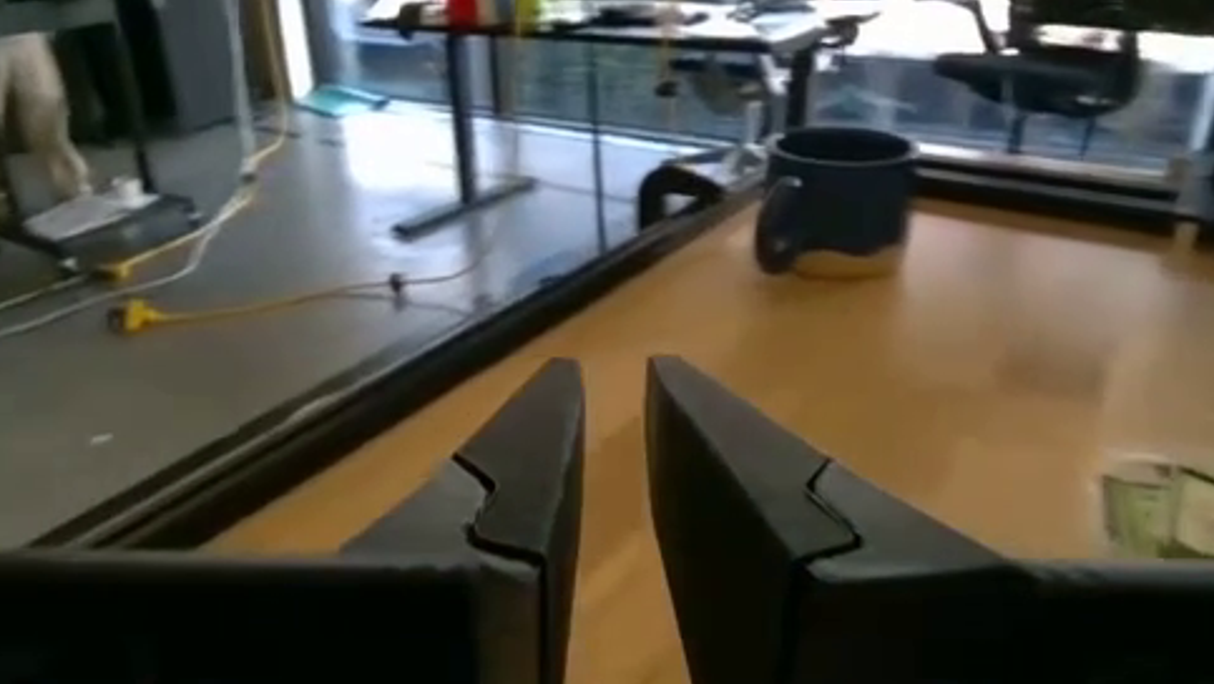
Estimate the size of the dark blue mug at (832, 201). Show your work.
Real size ≈ 10.2 cm
Edge pixels: (765, 197), (908, 207)
Apparent size = sqrt((908 - 765)^2 + (207 - 197)^2) = 143 px
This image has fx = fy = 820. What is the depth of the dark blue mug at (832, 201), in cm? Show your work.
Distance = focal length * real size / apparent size = 820 * 10.2 / 143 = 58.5 cm
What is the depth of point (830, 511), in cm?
6.4
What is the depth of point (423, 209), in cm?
341.8
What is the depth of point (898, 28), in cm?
309.4
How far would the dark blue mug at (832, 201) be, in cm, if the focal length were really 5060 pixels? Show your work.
Distance = focal length * real size / apparent size = 5060 * 10.2 / 143 = 360.9 cm
